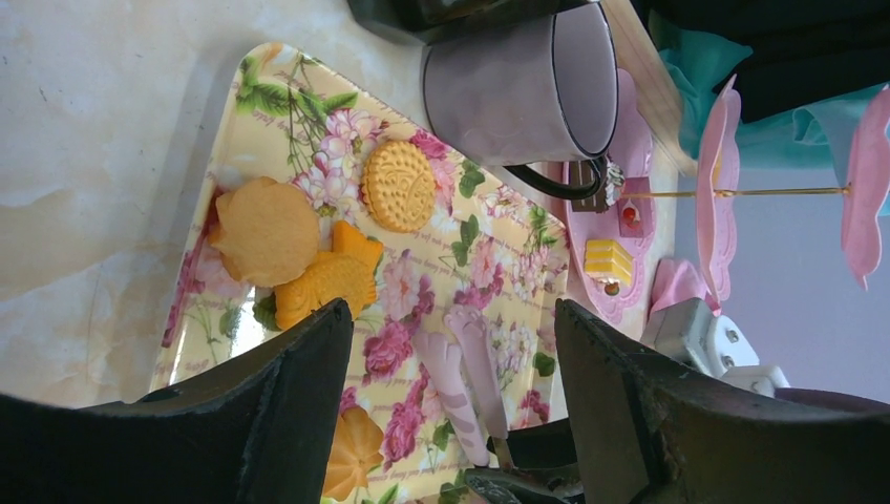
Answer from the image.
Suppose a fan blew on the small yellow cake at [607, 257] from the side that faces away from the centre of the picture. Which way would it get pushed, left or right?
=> left
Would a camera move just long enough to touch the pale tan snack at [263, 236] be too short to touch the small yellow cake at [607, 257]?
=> yes
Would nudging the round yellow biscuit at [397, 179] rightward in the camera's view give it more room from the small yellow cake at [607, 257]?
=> no
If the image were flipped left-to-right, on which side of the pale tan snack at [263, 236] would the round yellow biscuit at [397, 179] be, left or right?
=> left
